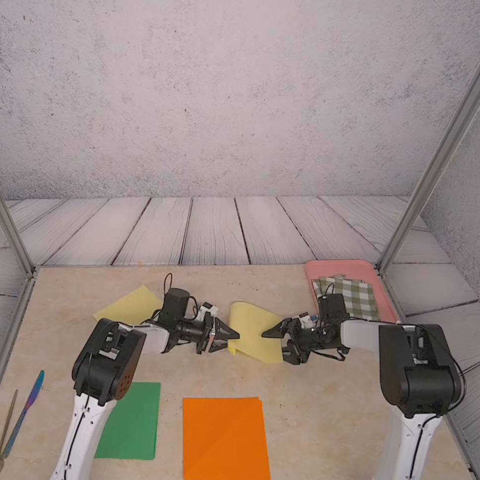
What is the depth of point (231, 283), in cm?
119.3
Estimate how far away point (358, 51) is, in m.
0.806
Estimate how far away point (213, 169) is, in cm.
101.7
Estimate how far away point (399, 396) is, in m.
0.559
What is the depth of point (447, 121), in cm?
91.3
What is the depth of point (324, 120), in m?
0.916
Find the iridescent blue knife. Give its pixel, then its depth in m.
(35, 393), 0.949 m
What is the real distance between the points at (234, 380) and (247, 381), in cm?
3.5
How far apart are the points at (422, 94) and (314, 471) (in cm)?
89.7
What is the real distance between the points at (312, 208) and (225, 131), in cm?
36.1
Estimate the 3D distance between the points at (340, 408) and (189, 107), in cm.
82.0
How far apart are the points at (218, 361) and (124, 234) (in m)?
0.495
